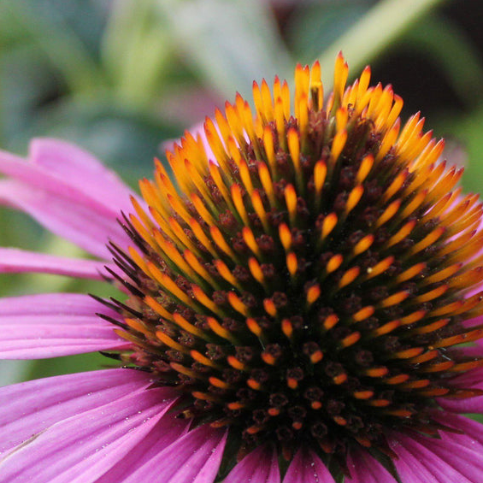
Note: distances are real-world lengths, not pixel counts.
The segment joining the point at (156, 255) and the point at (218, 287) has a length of 0.3 inches.
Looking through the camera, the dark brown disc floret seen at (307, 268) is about 5.5 inches away.
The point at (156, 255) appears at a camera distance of 5.7 inches.
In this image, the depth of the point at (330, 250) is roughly 5.5 inches.
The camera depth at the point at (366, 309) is 5.4 inches.
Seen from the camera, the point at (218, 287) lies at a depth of 5.6 inches.
